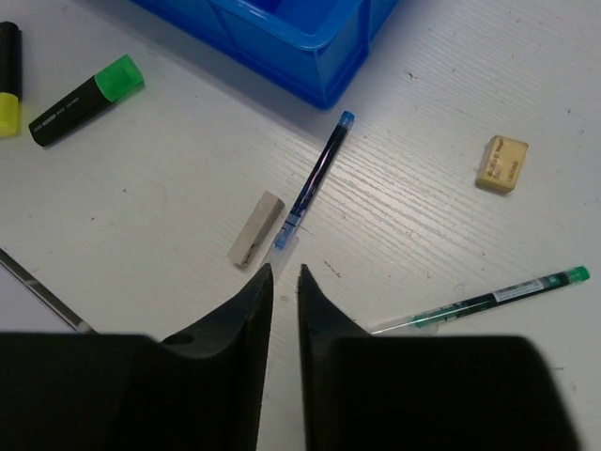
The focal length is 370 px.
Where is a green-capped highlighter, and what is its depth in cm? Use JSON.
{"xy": [119, 79], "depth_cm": 29.4}
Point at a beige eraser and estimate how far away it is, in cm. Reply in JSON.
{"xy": [261, 220], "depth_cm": 25.4}
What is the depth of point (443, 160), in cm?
25.7
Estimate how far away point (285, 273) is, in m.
0.264
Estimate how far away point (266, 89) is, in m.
0.286
